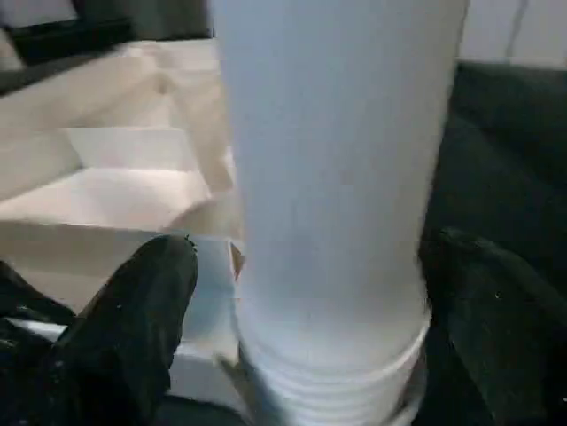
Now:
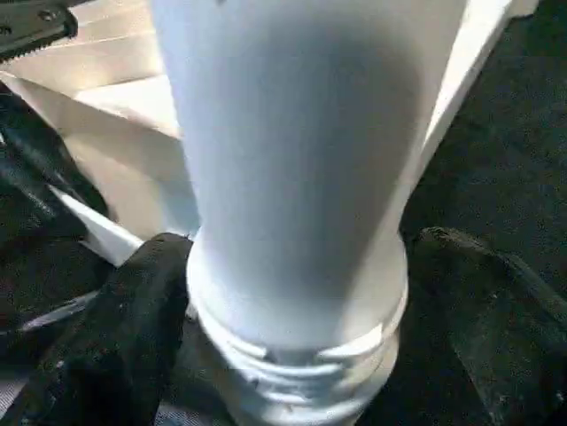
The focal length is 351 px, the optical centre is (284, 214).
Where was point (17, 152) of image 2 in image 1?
out of view
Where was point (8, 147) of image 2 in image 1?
out of view
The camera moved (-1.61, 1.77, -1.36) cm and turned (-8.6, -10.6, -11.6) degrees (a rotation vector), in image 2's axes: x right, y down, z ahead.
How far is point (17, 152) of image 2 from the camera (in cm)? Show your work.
Match in image 1: out of view, so can't triangulate
Estimated depth ≈ 13.8 cm
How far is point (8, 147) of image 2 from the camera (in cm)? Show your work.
Match in image 1: out of view, so can't triangulate
Estimated depth ≈ 13.8 cm
